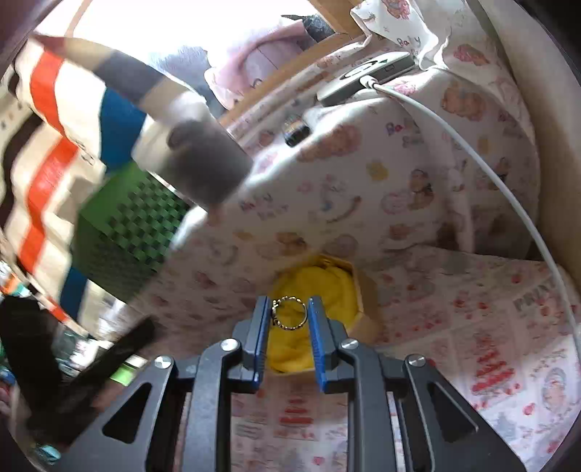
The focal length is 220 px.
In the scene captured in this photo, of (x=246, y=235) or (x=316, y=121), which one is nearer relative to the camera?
(x=316, y=121)

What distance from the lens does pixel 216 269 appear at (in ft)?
0.827

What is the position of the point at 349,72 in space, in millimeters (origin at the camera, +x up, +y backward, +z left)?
(167, -161, -58)

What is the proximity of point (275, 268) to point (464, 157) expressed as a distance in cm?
21.8

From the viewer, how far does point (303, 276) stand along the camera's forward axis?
234mm

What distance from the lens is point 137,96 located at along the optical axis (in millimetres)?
131

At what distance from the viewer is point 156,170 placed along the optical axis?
0.611 feet

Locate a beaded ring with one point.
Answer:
(289, 313)

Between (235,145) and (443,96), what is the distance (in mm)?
188

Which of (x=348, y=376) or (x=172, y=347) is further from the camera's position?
(x=172, y=347)

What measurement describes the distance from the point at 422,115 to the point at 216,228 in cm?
19.6

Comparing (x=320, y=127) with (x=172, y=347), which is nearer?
(x=320, y=127)

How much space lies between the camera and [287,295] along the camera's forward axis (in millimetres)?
240

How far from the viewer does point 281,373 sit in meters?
0.166

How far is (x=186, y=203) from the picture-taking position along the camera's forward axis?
1.052 feet

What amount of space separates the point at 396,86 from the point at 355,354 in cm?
15.9

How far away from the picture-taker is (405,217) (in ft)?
0.591

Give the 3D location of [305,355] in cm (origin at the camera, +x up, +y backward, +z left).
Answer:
(-9.6, -17.7, -1.4)
